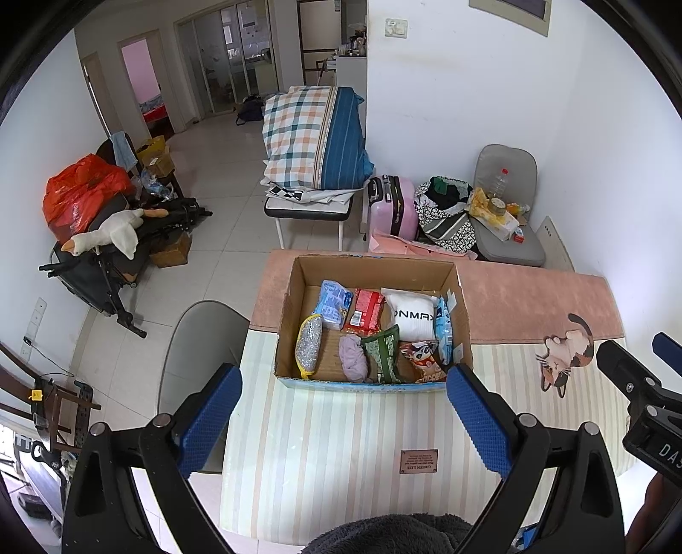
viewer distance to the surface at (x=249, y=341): 52.8 cm.
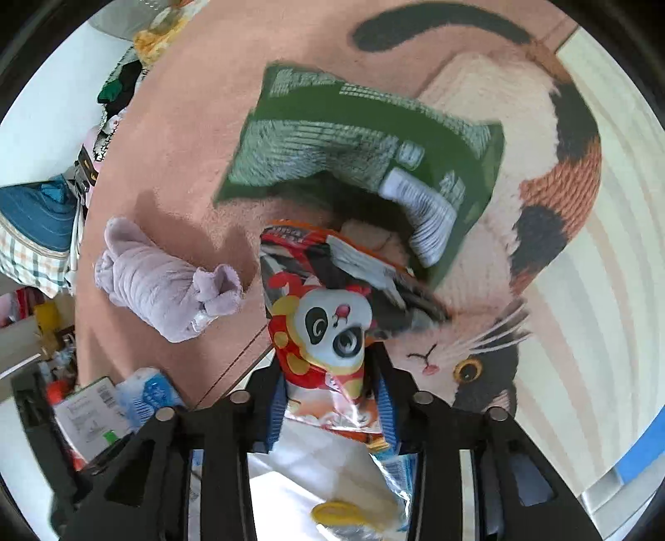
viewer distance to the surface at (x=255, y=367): 14.0 cm.
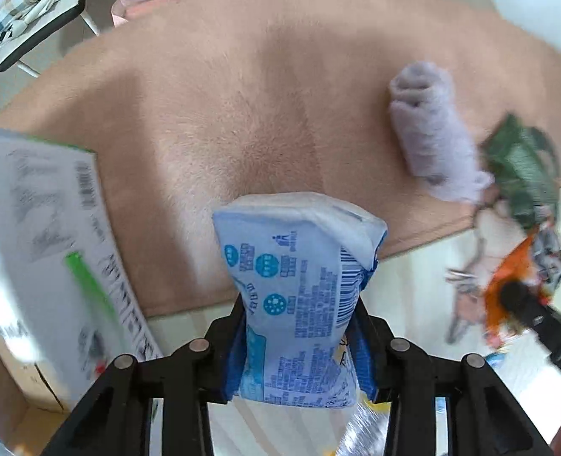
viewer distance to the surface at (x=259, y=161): 15.7 cm.
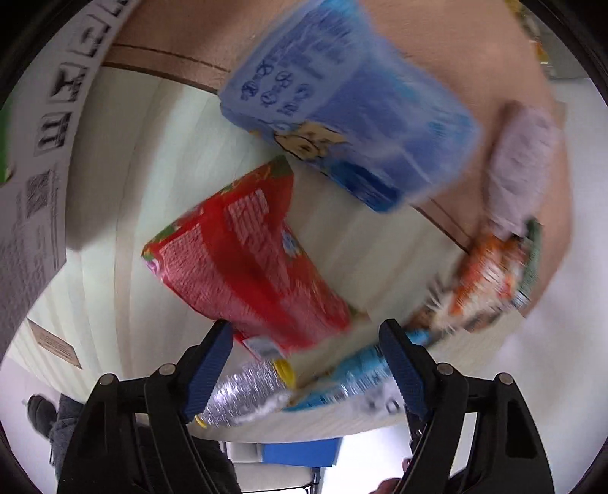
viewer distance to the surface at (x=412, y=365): 6.8 cm.
